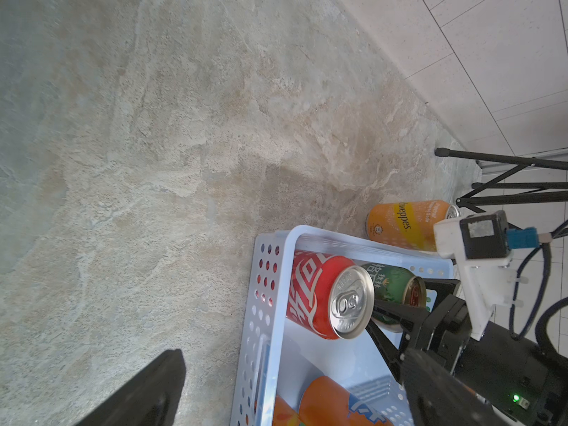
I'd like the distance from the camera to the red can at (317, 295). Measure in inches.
6.8 inches or so.
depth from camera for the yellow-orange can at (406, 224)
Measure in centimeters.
It's 31.1 centimeters away.
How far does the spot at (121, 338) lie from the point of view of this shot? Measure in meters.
Maybe 0.193 meters.
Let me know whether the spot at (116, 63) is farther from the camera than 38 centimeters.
No
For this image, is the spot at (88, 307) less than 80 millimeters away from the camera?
No
